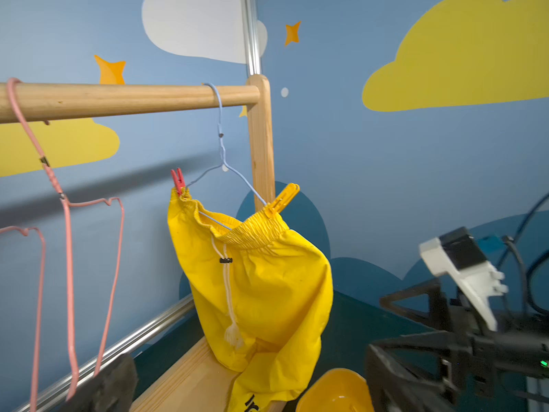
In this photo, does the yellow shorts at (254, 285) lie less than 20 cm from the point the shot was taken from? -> No.
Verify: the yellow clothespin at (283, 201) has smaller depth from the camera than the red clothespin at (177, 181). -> Yes.
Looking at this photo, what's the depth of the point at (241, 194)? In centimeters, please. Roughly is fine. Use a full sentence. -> The distance between the lens and the point at (241, 194) is 79 cm.
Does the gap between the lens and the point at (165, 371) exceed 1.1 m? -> No.
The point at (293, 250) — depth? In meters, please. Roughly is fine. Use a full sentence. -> The distance from the camera to the point at (293, 250) is 0.33 m.
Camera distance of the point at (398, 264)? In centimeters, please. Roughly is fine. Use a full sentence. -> Measured from the camera, the point at (398, 264) is 67 cm away.
